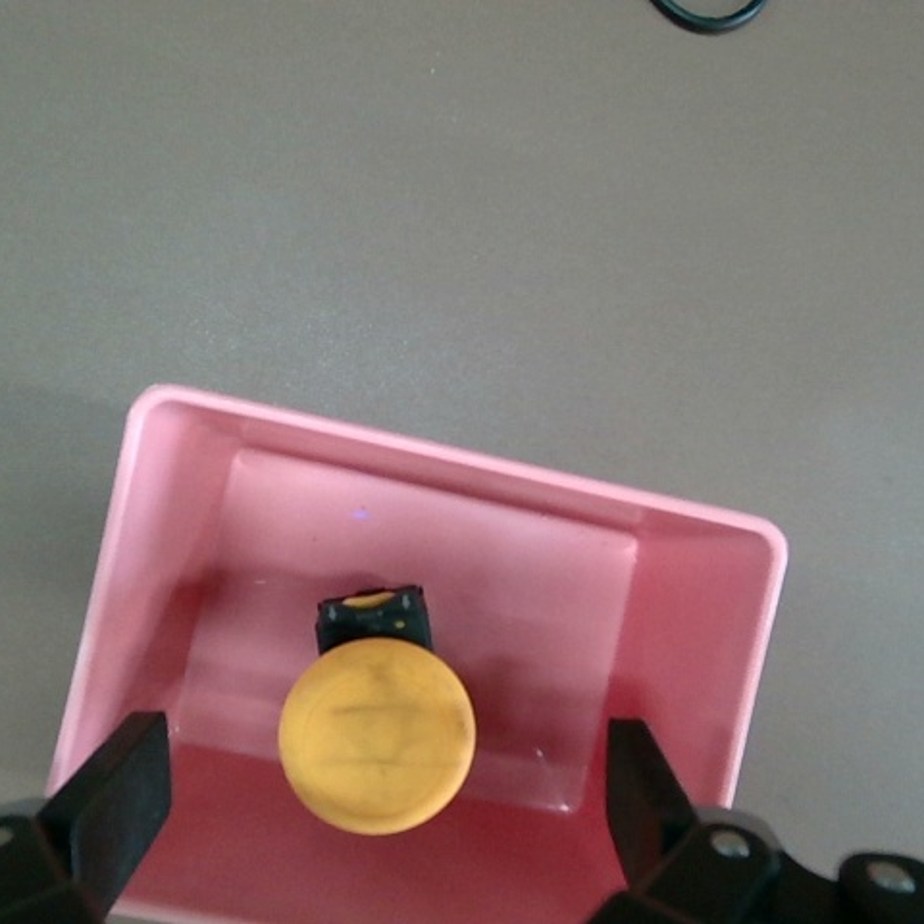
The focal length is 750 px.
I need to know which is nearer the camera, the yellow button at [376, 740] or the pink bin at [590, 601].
yellow button
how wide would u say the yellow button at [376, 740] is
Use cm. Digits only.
3.8
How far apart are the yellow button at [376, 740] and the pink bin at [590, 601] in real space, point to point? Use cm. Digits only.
10.4
